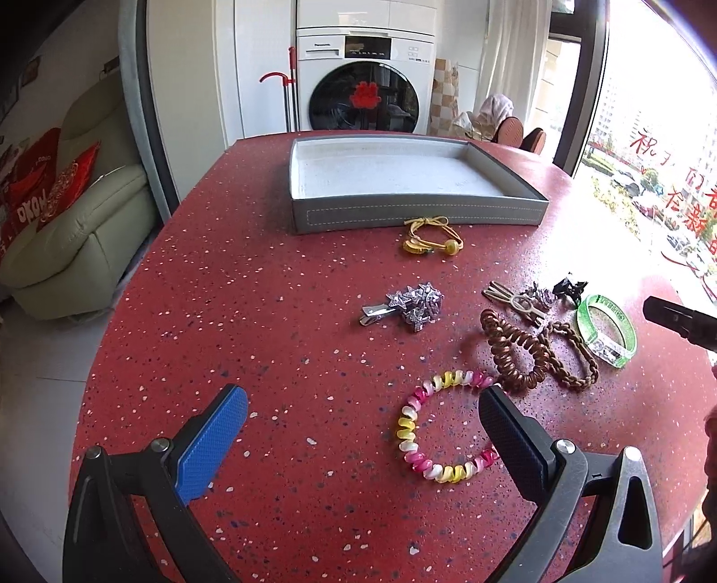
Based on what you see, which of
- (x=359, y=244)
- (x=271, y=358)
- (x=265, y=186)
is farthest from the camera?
(x=265, y=186)

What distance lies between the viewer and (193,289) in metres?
0.20

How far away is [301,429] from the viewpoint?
0.14 metres

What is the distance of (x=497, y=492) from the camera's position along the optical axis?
0.11m

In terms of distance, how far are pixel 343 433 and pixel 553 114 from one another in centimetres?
191.0

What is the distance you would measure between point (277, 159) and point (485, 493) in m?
0.48

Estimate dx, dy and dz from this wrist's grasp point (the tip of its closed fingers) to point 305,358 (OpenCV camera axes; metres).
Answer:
(-0.034, -0.003, 0.034)

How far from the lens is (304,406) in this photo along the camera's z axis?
14.5 centimetres

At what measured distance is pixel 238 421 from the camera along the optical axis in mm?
100

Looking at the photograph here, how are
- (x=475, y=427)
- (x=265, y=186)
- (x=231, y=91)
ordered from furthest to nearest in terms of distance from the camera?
(x=231, y=91) > (x=265, y=186) > (x=475, y=427)

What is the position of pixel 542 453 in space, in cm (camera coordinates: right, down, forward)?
(5.4, 4.4, 6.1)

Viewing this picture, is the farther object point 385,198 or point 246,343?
point 385,198

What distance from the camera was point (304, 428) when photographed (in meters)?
0.14

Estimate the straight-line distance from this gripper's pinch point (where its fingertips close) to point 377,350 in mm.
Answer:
41

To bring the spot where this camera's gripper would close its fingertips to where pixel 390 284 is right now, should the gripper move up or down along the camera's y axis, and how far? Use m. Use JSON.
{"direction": "up", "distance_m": 0.051}

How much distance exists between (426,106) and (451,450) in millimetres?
1376

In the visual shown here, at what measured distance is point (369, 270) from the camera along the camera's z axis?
8.50 inches

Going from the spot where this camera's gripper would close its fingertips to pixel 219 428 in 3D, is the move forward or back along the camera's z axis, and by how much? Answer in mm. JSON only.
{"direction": "back", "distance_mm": 46}

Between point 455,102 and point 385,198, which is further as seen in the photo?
point 455,102

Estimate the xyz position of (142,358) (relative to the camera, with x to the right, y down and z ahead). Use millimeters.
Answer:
(-162, 39, 155)

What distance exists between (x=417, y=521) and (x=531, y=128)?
4.624ft

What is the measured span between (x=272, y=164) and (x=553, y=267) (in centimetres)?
40.3

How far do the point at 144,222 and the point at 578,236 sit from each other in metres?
1.36

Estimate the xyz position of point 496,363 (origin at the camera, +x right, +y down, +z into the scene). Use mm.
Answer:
(82, 34, 153)

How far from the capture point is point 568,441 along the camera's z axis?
0.205ft

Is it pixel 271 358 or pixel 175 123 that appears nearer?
pixel 271 358

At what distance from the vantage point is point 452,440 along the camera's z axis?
0.13 meters
